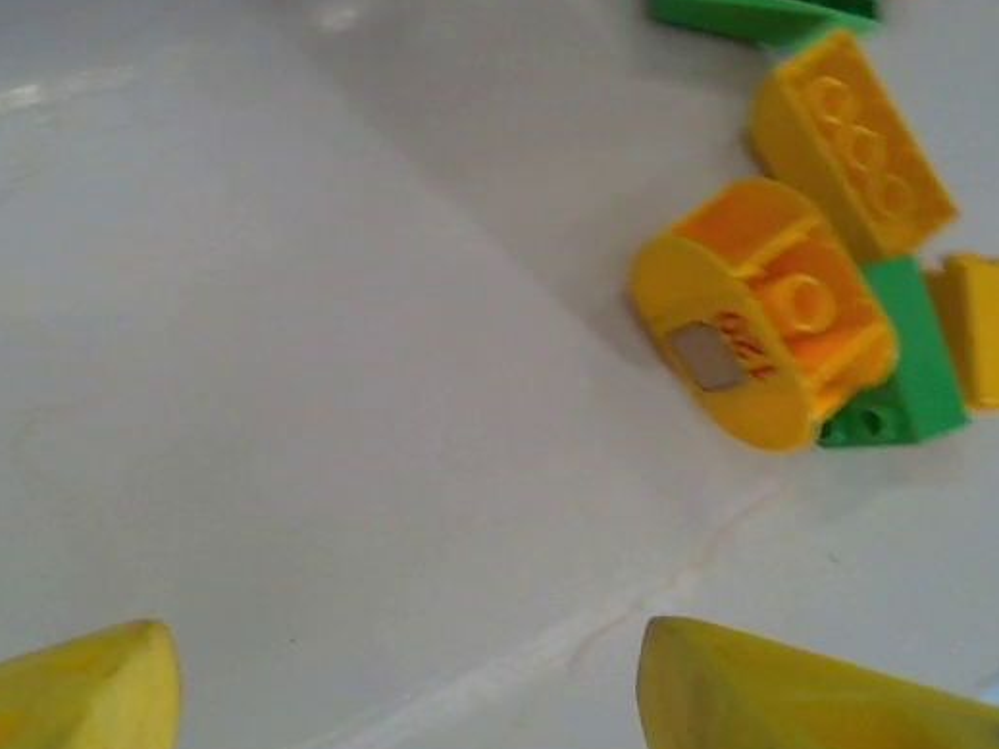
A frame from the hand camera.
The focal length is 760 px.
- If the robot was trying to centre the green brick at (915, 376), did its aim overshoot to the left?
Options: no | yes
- yes
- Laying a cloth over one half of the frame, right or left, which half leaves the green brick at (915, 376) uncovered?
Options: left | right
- left
